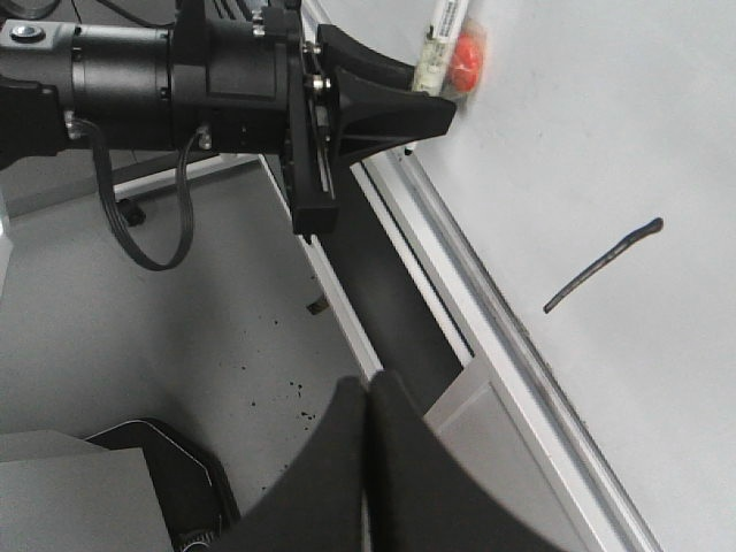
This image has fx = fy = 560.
Q: How far away from the viewer does the spot at pixel (382, 435) sit? Round it. Tell me briefly.
A: Its depth is about 0.09 m.
Q: Need depth of the spot at pixel (419, 480) from the camera. Round it. Tell me briefly.
A: About 0.07 m.
Q: Camera-wise, the spot at pixel (93, 488) or the spot at pixel (294, 110), which is closer? Tell me briefly.
A: The spot at pixel (294, 110) is closer.
Q: The spot at pixel (539, 445) vs the spot at pixel (174, 481), which is nearer the lens? Tell me briefly.
A: The spot at pixel (539, 445) is nearer.
Q: What's the distance to the spot at pixel (689, 183) from the camera position? Round it. Tell me briefly.
A: Estimated at 0.19 m.
Q: Give me the direct distance from the spot at pixel (539, 445) to the spot at pixel (174, 481). Round it. Tell me briefly.
A: roughly 0.75 m
